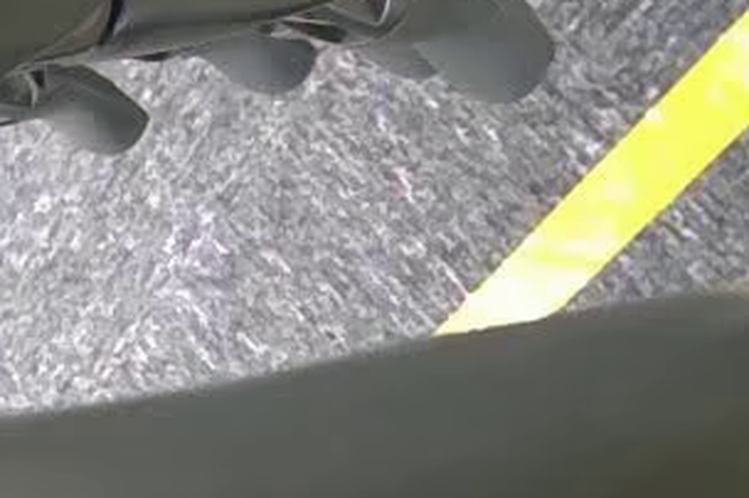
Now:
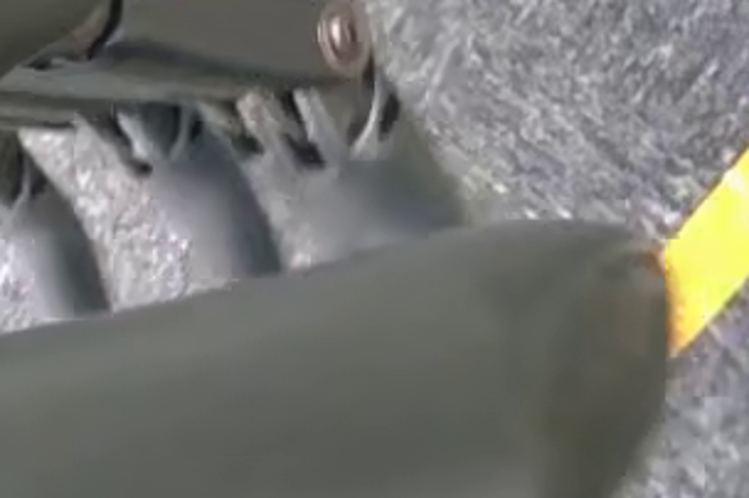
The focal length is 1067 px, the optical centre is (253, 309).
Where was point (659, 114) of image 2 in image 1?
[590, 45]
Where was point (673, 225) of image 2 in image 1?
[594, 156]
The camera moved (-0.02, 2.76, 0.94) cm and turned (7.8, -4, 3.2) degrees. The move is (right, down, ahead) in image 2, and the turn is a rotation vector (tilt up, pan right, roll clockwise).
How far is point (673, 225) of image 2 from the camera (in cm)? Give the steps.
In image 1: (594, 156)
Lens distortion: small
Corrected for the turn = (594, 156) rotated by (-7.8, 4, -3.2) degrees = (668, 279)
Shift in y = 279 - 225 = 54 px
Pixels from centre = 279 - 309 = -30 px
Depth = (focal length × move down - pixels from centre × move ahead) / shift = (1067 × 2.76 - (-30) × 0.94) / 54 = (2944.92 - (-28.2)) / 54 = 2973.12 / 54 = 55.1 cm
